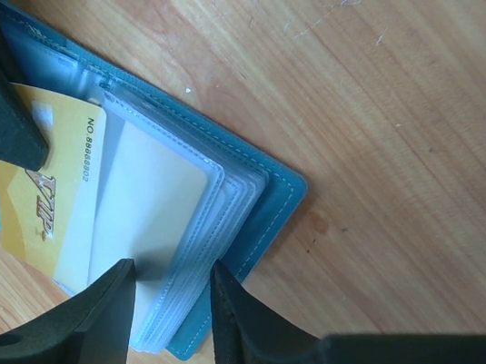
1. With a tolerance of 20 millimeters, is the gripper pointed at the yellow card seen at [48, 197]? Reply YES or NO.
NO
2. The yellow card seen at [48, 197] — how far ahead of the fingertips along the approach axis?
27 millimeters forward.
